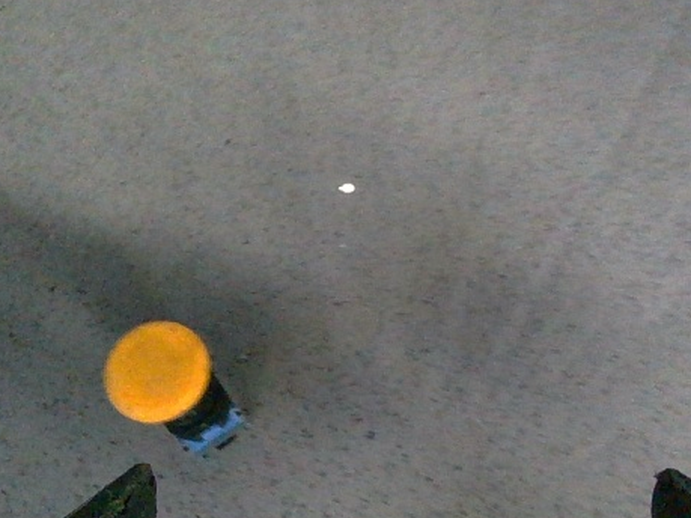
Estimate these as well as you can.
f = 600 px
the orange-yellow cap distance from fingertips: 13.7 cm
